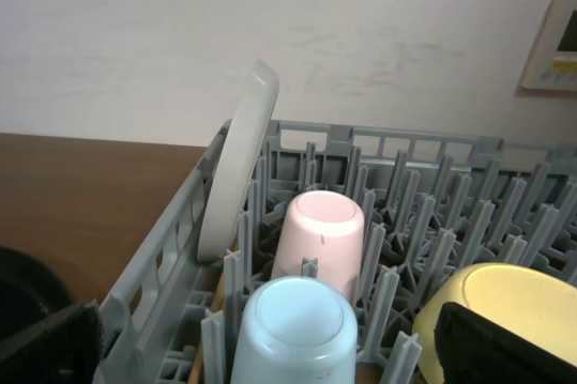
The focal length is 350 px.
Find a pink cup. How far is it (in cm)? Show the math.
Pixel: (321, 234)
Endpoints: (281, 232), (361, 252)
Span in the image = √((361 - 281)² + (252 - 232)²) = 82 px
Actual span ≈ 6.1 cm
Depth = focal length × actual span / span in the image = 350 × 6.1 / 82 = 26.0 cm
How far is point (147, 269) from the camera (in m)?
0.219
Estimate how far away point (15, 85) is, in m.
0.620
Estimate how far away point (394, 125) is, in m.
0.602
